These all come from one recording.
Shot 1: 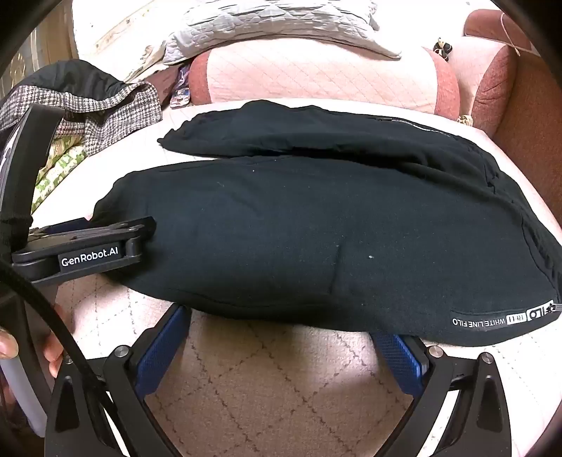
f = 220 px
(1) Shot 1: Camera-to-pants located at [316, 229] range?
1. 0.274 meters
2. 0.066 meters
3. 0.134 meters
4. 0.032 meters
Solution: 3
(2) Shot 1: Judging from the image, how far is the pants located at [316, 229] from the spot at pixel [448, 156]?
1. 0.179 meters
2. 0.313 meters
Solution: 1
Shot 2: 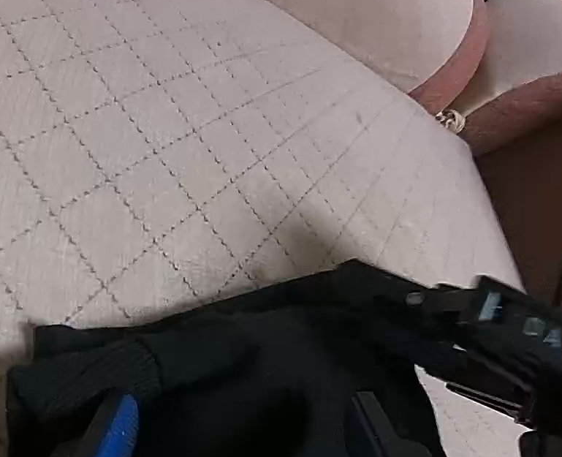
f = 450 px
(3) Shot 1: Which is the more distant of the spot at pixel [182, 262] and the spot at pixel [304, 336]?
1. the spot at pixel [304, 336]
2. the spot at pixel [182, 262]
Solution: 2
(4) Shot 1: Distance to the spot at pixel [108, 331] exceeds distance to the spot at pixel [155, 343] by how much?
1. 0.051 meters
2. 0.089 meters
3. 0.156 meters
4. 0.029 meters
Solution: 4
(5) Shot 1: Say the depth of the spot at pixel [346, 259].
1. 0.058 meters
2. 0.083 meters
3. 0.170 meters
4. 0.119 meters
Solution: 4
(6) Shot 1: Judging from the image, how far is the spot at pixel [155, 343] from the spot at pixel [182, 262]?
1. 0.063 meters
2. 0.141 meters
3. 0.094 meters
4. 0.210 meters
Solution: 1
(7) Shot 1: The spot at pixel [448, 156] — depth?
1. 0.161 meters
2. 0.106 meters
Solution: 1
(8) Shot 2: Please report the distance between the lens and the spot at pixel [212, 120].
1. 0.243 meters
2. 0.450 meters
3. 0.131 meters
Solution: 1
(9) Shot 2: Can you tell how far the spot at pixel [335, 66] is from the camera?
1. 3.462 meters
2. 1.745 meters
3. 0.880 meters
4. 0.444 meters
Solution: 4
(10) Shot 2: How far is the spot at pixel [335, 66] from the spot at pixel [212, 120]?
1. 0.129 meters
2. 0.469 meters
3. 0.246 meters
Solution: 3
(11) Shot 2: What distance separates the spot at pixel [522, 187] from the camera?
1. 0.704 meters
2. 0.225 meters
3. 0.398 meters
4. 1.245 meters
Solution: 1
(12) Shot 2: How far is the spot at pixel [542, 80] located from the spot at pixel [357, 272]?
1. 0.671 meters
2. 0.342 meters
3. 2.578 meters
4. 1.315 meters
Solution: 1
